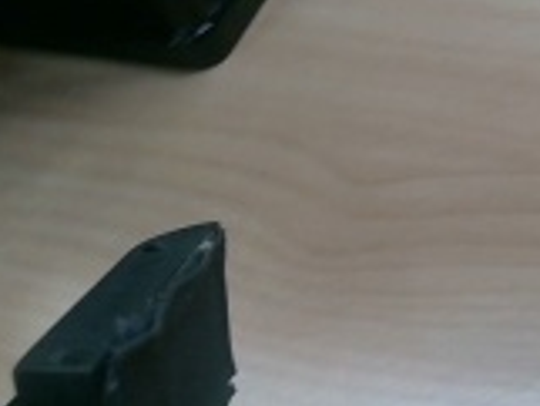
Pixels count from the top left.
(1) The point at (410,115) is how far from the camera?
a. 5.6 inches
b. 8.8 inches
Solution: b.
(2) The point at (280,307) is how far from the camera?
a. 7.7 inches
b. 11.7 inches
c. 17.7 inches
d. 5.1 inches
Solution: a.
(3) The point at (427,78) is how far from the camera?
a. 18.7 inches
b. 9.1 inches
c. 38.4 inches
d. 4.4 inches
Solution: b.
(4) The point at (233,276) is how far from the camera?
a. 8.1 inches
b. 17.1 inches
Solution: a.
